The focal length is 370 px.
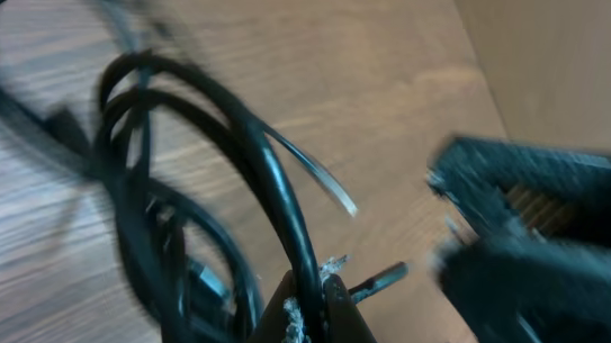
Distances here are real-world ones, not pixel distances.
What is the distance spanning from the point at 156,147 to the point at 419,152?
1.230 feet

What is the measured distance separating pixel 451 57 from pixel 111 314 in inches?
25.54

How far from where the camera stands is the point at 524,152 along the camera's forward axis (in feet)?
0.350

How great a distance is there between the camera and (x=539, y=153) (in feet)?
0.348

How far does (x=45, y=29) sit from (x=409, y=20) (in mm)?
512

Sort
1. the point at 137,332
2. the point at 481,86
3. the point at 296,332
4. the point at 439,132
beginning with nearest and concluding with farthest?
1. the point at 296,332
2. the point at 137,332
3. the point at 439,132
4. the point at 481,86

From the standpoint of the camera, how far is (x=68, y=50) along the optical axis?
30.1 centimetres

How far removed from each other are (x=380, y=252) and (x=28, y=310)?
349 mm

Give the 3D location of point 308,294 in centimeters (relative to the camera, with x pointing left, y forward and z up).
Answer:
(-0.1, 8.0, -2.6)

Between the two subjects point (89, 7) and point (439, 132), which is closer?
point (89, 7)

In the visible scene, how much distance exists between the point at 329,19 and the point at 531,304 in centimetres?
48.3

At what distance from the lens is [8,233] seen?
26.0 cm

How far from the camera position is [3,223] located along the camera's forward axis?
259 millimetres

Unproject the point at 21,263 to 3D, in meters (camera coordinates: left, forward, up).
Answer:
(0.196, 0.261, -0.064)

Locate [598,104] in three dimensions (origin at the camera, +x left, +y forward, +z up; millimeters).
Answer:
(-506, 602, 116)

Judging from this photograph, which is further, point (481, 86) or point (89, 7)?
point (481, 86)

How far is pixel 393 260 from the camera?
47.1cm

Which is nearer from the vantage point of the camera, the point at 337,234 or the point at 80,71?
the point at 80,71

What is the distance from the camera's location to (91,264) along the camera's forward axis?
0.284 m

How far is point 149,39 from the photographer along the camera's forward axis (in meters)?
0.341

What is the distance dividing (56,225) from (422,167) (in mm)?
451

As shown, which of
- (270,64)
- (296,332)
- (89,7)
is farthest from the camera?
(270,64)

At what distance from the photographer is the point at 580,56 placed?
59.8cm
